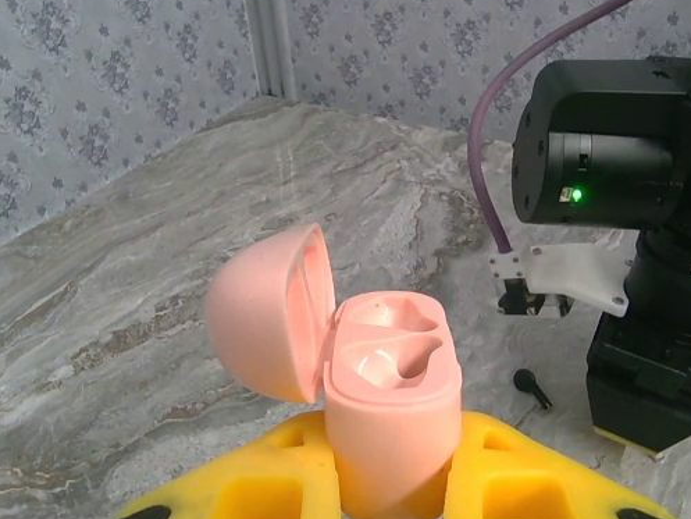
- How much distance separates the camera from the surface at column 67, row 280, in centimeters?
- approximately 49.9 cm
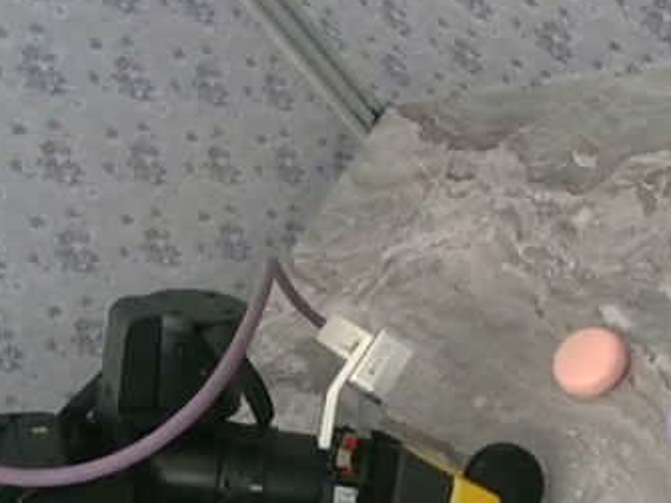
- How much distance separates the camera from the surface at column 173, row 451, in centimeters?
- approximately 40.4 cm
